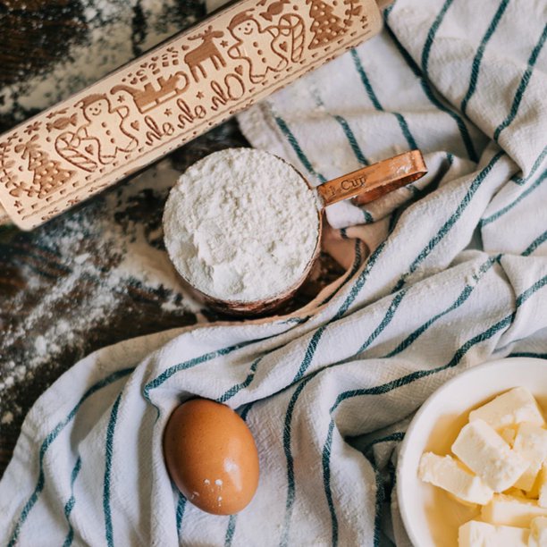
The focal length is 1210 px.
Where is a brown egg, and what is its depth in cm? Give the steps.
Position in the image: (211, 456)
Endpoints: (188, 401), (236, 512)
Size in the image = √((236 - 188)² + (512 - 401)²) = 121 px
Physical size ≈ 5.9 cm
Distance = focal length · physical size / size in the image = 1210 · 5.9 / 121 = 59.0 cm
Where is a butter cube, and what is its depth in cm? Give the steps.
Position in the image: (489, 456)
Endpoints: (461, 430), (516, 481)
Size in the image = √((516 - 461)² + (481 - 430)²) = 75 px
Physical size ≈ 3.5 cm
Distance = focal length · physical size / size in the image = 1210 · 3.5 / 75 = 56.5 cm
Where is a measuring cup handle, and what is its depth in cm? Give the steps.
Position in the image: (374, 179)
Endpoints: (321, 197), (424, 163)
Size in the image = √((424 - 321)² + (197 - 163)²) = 108 px
Physical size ≈ 5.4 cm
Distance = focal length · physical size / size in the image = 1210 · 5.4 / 108 = 60.5 cm
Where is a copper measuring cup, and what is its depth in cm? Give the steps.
Position in the image: (331, 195)
Endpoints: (225, 313), (418, 150)
Size in the image = √((418 - 225)² + (313 - 150)²) = 253 px
Physical size ≈ 12.6 cm
Distance = focal length · physical size / size in the image = 1210 · 12.6 / 253 = 60.3 cm
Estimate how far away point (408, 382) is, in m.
0.61
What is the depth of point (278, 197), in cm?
60.9
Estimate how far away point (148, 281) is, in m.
0.65
